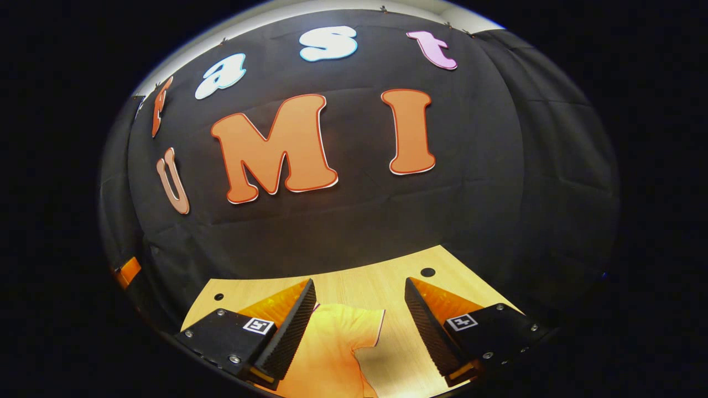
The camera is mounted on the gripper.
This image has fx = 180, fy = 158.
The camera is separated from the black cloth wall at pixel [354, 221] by 54.9 cm.
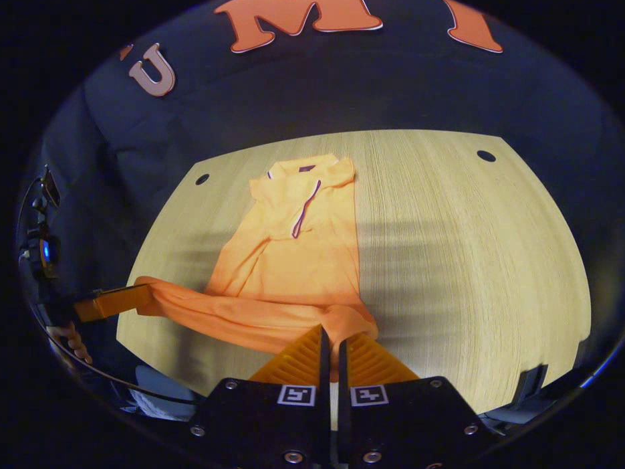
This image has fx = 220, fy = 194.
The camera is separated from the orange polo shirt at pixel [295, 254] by 32.5 cm.
